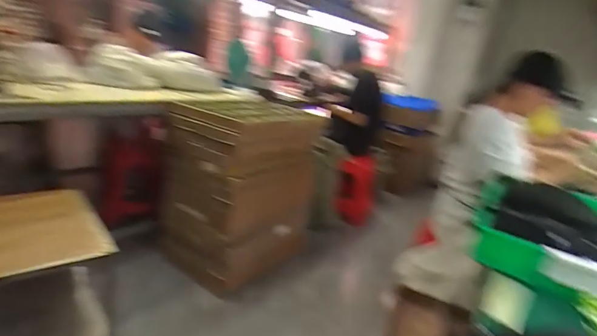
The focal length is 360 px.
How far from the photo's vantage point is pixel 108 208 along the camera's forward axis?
209.4cm

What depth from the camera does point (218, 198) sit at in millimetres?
1517

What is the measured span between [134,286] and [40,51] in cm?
108.5

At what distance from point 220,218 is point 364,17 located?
6.379 feet

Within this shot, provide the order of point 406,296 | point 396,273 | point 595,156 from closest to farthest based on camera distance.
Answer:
point 406,296 → point 396,273 → point 595,156

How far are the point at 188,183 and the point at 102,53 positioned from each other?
0.700 meters

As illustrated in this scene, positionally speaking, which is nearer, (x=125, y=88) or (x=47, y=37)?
(x=125, y=88)

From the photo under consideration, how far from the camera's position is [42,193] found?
3.848 feet

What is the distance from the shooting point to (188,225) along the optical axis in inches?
65.64

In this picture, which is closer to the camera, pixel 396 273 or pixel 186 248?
pixel 396 273

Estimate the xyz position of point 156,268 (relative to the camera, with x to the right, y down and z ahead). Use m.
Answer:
(-0.676, 0.480, 1.690)

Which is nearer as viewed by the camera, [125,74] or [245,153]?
[245,153]

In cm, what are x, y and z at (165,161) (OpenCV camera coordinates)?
(-64.9, -3.4, 173.4)

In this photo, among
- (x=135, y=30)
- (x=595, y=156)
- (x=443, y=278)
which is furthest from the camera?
(x=135, y=30)

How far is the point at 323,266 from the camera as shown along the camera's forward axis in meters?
2.194

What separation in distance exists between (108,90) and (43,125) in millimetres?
603

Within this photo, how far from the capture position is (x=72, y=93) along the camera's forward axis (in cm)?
160.0

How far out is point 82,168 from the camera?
6.851ft

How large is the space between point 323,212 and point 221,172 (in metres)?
0.905

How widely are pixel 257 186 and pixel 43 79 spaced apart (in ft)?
2.958

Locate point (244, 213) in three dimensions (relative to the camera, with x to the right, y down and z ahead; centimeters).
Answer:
(-23.3, 19.7, 152.8)

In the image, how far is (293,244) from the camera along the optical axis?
196.8cm

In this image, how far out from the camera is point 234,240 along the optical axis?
4.960 ft
